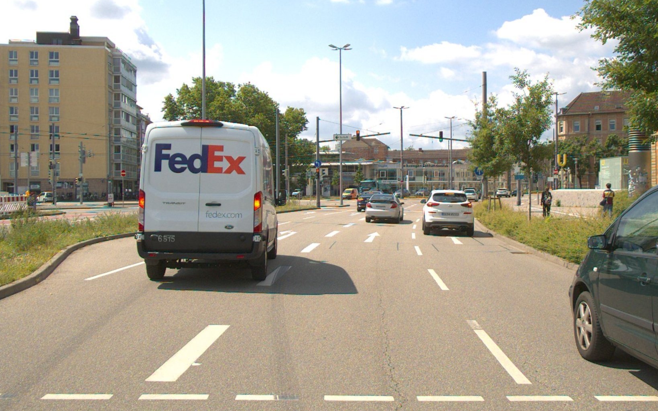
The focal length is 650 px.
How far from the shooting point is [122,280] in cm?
1109

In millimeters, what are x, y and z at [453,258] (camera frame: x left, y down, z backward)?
(-3009, 1203, -15526)

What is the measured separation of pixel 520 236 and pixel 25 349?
14.5 meters

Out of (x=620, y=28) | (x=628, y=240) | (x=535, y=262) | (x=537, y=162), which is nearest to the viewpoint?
(x=628, y=240)

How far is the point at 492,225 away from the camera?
26553mm

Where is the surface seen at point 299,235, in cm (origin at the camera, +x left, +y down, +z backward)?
(99, 100, -2236)

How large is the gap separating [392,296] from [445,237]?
12780 millimetres

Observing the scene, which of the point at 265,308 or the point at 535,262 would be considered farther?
the point at 535,262

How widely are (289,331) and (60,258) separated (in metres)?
8.10

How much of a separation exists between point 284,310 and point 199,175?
8.73 feet

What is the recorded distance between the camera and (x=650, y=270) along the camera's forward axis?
488cm

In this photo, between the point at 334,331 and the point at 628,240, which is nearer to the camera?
the point at 628,240

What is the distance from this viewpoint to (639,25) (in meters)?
9.48

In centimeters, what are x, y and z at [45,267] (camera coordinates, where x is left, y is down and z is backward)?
(504, 105, -1174)

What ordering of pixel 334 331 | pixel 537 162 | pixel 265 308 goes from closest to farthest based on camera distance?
1. pixel 334 331
2. pixel 265 308
3. pixel 537 162

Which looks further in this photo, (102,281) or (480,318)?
(102,281)

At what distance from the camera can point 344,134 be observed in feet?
177

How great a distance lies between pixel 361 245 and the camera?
18748 millimetres

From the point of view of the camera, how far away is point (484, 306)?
8956mm

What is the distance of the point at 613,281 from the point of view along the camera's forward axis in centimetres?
554

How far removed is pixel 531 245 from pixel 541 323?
1035cm

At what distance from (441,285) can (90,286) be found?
5.69 metres

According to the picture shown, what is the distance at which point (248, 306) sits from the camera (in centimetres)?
873
